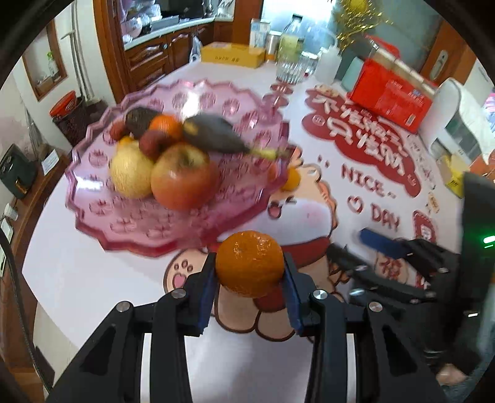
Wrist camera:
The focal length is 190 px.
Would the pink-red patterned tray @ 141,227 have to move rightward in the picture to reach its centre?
yes
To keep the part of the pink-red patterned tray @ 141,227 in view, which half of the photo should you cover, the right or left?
right
